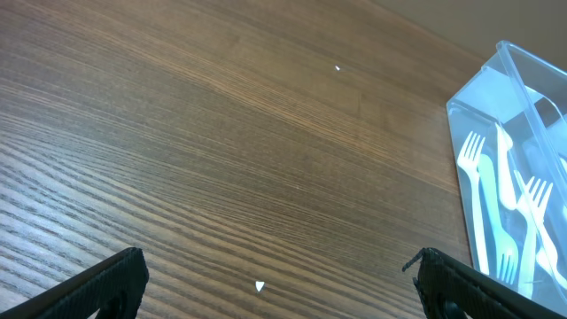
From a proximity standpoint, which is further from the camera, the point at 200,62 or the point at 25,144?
the point at 200,62

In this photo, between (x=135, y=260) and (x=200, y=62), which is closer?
(x=135, y=260)

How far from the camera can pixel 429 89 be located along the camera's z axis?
42.3 cm

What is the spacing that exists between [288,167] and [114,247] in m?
0.14

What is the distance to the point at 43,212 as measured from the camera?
0.571ft

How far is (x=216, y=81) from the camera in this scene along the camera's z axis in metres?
0.28

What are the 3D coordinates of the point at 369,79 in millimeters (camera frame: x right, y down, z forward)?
(115, -108, 383)

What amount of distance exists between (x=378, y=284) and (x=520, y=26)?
573 mm

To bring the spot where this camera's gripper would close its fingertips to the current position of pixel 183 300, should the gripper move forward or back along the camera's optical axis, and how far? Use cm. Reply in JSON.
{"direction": "forward", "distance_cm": 7.9}

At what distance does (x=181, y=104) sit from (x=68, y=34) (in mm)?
120

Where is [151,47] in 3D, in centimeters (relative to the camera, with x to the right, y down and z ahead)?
(-13.0, -11.0, 27.9)

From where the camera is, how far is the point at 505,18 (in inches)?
20.14

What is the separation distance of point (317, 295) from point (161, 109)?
0.19 m

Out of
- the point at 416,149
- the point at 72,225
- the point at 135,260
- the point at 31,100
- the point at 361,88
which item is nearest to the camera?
the point at 135,260

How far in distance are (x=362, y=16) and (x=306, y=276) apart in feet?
1.45

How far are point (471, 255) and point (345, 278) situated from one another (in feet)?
0.47

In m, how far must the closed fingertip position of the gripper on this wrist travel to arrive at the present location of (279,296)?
0.12

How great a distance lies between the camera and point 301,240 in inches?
8.76

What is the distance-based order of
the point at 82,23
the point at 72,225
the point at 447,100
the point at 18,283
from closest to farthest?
the point at 18,283
the point at 72,225
the point at 82,23
the point at 447,100

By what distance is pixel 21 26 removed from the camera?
0.793 ft

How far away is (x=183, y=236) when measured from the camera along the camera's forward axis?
0.639 feet

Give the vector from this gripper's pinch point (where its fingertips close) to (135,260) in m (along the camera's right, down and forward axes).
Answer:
(-0.045, -0.002, -0.006)

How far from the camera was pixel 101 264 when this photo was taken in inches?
3.10

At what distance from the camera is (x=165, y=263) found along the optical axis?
0.18 meters

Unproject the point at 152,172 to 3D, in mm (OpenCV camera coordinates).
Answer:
(-97, 9, 212)

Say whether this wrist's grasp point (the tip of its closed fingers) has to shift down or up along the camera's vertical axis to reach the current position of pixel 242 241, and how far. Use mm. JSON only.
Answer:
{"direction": "down", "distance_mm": 25}

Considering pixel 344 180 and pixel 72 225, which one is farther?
pixel 344 180
